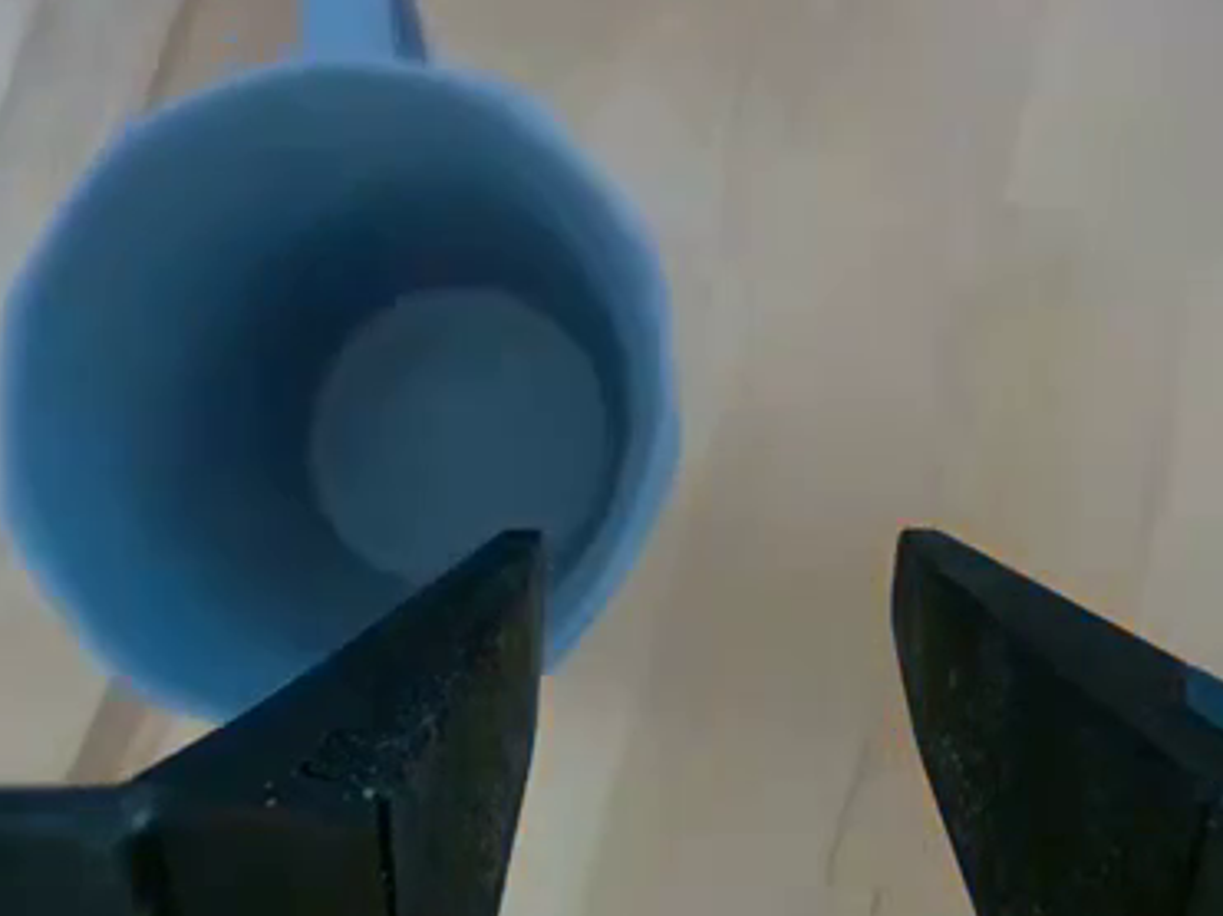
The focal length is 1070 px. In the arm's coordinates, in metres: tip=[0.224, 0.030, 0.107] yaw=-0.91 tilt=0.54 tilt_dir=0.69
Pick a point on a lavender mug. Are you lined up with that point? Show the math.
Lavender mug: at (337, 367)
Spot straight below the gripper: (675, 579)
Error right in the picture ≈ -0.073 m
Error up in the picture ≈ 0.045 m
Picture right, in the arm's axes = (cos(yaw), sin(yaw)) = (cos(-0.91), sin(-0.91)) = (0.614, -0.790)
Picture up, in the arm's axes = (-sin(yaw), cos(yaw)) = (0.790, 0.614)
Move = error right · picture right + error up · picture up = -0.073 · (0.614, -0.790) + 0.045 · (0.790, 0.614) = (-0.009, 0.085) m
Goal = tip + move = (0.224, 0.030) + (-0.009, 0.085) = (0.215, 0.115) m
Distance to move = √((-0.009)² + 0.085²) = 0.085 m
Lined up (within 0.02 m)? 0.085 ≥ 0.02, so no
